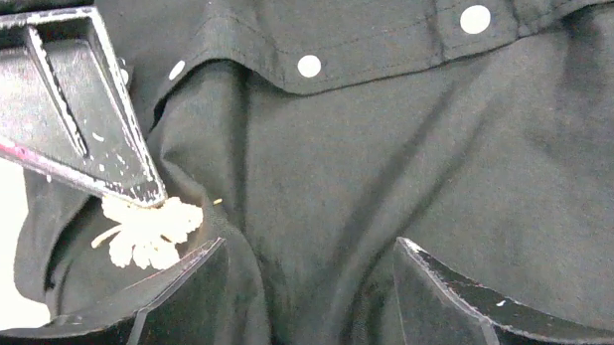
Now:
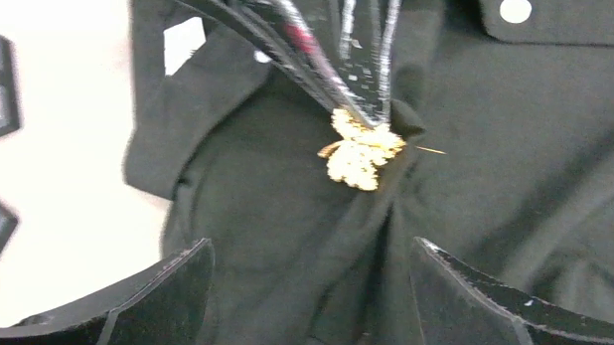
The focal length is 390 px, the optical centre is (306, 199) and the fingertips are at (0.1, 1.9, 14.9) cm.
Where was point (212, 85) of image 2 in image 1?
[61, 195]
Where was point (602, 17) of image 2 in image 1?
[379, 54]
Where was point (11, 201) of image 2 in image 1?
out of view
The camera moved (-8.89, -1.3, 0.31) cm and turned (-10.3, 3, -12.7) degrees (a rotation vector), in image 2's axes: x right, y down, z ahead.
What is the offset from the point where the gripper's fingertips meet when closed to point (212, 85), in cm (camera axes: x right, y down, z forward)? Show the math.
Same point in image 1: (61, 195)
Lens distortion: small
With the camera's turn undone = (61, 195) rotated by (10.3, -3, 12.7) degrees = (39, 63)
Disparity in x = 39 - 212 = -173 px
Pixels from centre = 39 - 306 = -267 px
Depth = (focal length × move right - pixels from centre × move ahead) / disparity = (390 × (-8.89) - (-267) × 0.31) / (-173) = (-3467.1 - (-82.77)) / (-173) = -3384.33 / (-173) = 19.6 cm
Right of the camera = (x - centre x) × depth / focal length = (212 - 306) × 19.6 / 390 = -4.7 cm
Down from the camera = (y - centre y) × depth / focal length = (85 - 199) × 19.6 / 390 = -5.7 cm
Offset = (right, down, depth) - fingertips = (-4.7, -5.7, 19.6) - (0.1, 1.9, 14.9) = (-4.8, -7.6, 4.7) cm
Would the fingertips close on that exact spot? no
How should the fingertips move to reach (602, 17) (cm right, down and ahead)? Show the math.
Same point in image 1: (379, 54)
Lens distortion: small
With the camera's turn undone = (379, 54) rotated by (10.3, -3, 12.7) degrees = (404, -10)
Disparity in x = 404 - 602 = -198 px
Pixels from centre = 404 - 306 = 98 px
Depth = (focal length × move right - pixels from centre × move ahead) / disparity = (390 × (-8.89) - 98 × 0.31) / (-198) = (-3467.1 - 30.38) / (-198) = -3497.48 / (-198) = 17.7 cm
Right of the camera ≈ 13.7 cm
Down from the camera ≈ -8.4 cm
Offset = (right, down, depth) - fingertips = (13.7, -8.4, 17.7) - (0.1, 1.9, 14.9) = (13.6, -10.3, 2.8) cm
Would the fingertips close on that exact spot? no
